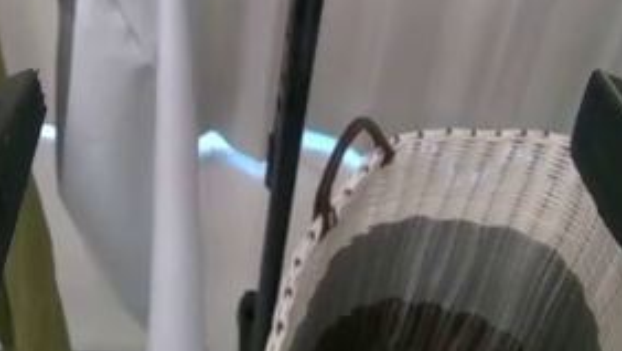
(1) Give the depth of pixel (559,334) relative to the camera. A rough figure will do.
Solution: Approximately 1.0 m
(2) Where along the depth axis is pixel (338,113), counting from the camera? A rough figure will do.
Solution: Approximately 1.5 m
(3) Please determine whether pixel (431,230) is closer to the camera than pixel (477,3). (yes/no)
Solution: Yes
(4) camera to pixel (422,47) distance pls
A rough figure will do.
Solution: Approximately 1.4 m
